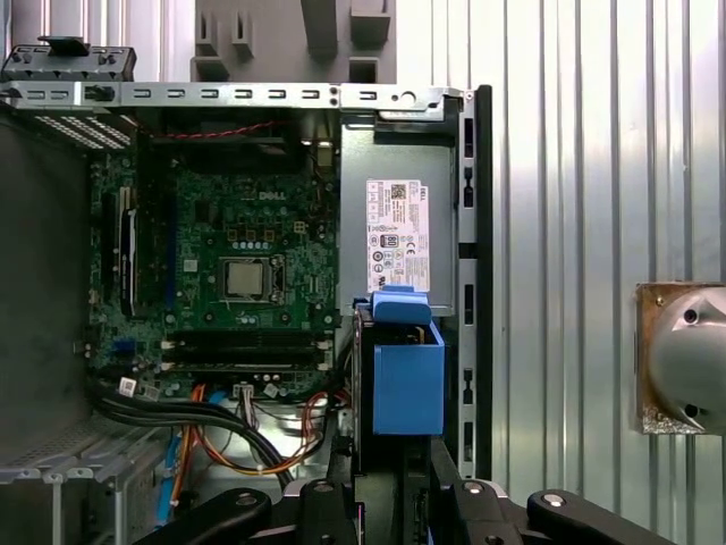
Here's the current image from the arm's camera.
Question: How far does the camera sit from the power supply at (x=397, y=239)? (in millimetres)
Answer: 308 millimetres, roughly.

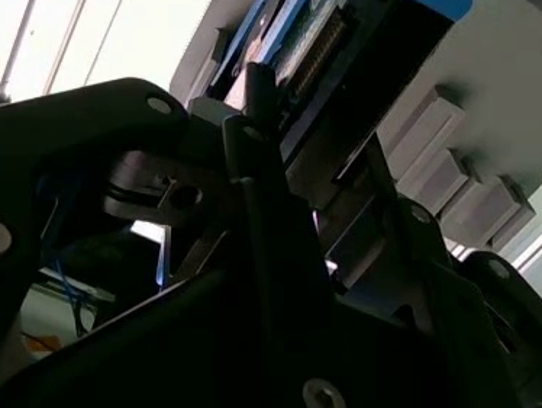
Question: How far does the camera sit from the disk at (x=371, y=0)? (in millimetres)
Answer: 120 millimetres, roughly.

